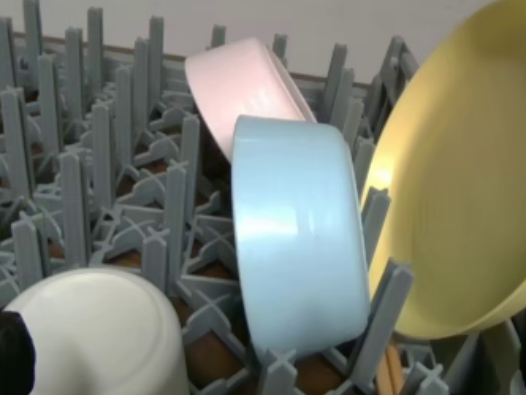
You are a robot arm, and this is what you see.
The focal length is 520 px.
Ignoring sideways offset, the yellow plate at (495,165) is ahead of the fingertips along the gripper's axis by 17 centimeters.
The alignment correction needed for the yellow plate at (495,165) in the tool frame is 12 centimeters to the right and 5 centimeters down.
